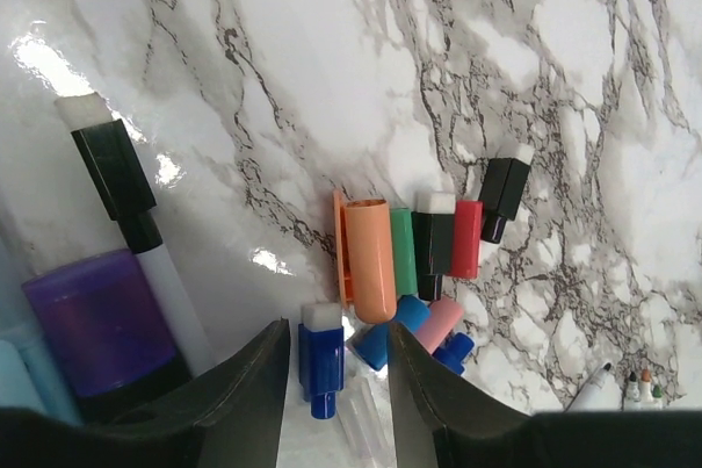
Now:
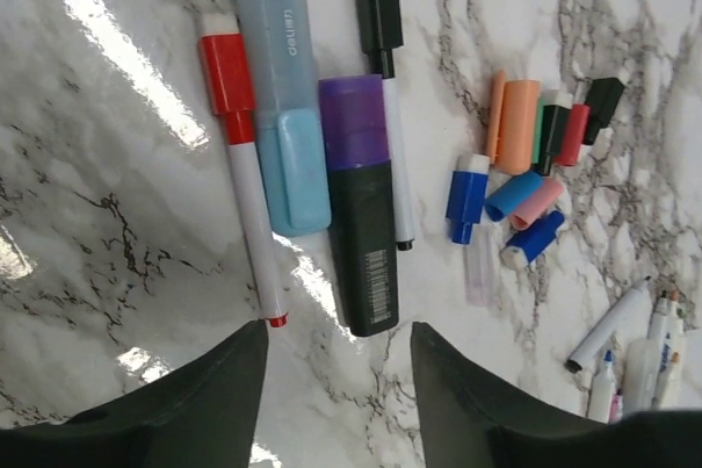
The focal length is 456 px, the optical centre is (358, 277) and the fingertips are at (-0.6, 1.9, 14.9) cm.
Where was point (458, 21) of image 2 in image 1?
[264, 136]
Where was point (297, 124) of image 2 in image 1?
out of view
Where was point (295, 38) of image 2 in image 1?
out of view
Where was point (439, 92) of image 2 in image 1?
[252, 233]
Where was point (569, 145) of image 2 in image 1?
[462, 256]
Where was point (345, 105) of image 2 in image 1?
[67, 314]
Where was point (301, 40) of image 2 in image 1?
out of view
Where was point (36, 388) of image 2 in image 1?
out of view
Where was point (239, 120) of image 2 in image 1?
out of view
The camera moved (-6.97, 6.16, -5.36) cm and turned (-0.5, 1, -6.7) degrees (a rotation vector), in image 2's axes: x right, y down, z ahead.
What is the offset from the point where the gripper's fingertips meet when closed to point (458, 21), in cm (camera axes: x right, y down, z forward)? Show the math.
Match in image 1: (264, 136)
Lens distortion: small
Corrected for the turn = (264, 136) rotated by (0.5, -1, 6.7) degrees = (273, 121)
Shift in x = 273 − 458 = -185 px
Pixels from centre = 273 − 358 = -85 px
Depth = (focal length × move right − pixels from centre × move ahead) ÷ shift = (456 × (-6.97) − (-85) × (-5.36)) ÷ (-185) = (-3178.32 − 455.6) ÷ (-185) = -3633.92 ÷ (-185) = 19.6 cm
Right of the camera ≈ 4.4 cm
Down from the camera ≈ -11.1 cm
From the fingertips = (right, down, depth) − fingertips = (4.4, -11.1, 19.6) − (-0.6, 1.9, 14.9) = (5.0, -13.0, 4.7) cm
Between the fingers? no
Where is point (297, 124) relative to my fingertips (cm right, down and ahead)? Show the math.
Match in image 1: out of view, so can't triangulate
Estimated depth ≈ 15.6 cm
Right of the camera = (x − centre x) × depth ÷ focal length = (297 − 358) × 15.6 ÷ 456 = -2.1 cm
Down from the camera = (y − centre y) × depth ÷ focal length = (124 − 277) × 15.6 ÷ 456 = -5.2 cm
From the fingertips = (right, down, depth) − fingertips = (-2.1, -5.2, 15.6) − (-0.6, 1.9, 14.9) = (-1.5, -7.1, 0.7) cm
Between the fingers? no
